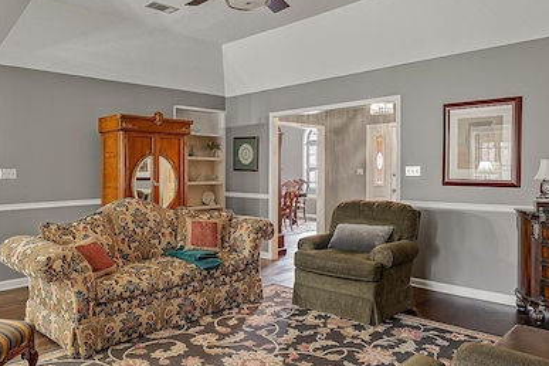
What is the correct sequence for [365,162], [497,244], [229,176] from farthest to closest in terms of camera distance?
1. [365,162]
2. [229,176]
3. [497,244]

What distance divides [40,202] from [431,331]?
4196 mm

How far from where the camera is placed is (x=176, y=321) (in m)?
3.70

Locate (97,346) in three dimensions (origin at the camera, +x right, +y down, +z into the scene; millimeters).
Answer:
(-1228, 1131, 3132)

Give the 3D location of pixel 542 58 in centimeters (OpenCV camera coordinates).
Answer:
(240, -113, 447)

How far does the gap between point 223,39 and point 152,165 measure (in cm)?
187

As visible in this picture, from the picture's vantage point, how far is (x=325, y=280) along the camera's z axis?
4.18 meters

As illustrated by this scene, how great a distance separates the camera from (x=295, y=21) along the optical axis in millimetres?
5319

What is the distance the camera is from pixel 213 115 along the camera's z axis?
7.15 metres

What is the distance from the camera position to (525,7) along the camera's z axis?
168 inches

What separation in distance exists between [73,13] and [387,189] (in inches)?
232

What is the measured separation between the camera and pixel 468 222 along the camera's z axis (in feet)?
16.2

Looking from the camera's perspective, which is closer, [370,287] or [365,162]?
[370,287]

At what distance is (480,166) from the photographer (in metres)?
4.86

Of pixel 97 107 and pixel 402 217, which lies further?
pixel 97 107

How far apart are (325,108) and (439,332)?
3.12 metres

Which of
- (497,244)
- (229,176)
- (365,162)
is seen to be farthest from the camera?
(365,162)

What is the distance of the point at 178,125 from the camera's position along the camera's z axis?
19.1 ft

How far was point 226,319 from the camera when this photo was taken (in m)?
3.93

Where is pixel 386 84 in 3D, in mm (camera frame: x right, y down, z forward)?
(1254, -1128, 5440)

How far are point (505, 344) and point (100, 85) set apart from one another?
500 centimetres

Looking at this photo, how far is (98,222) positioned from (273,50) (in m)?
3.26

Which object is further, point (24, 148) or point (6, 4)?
point (24, 148)
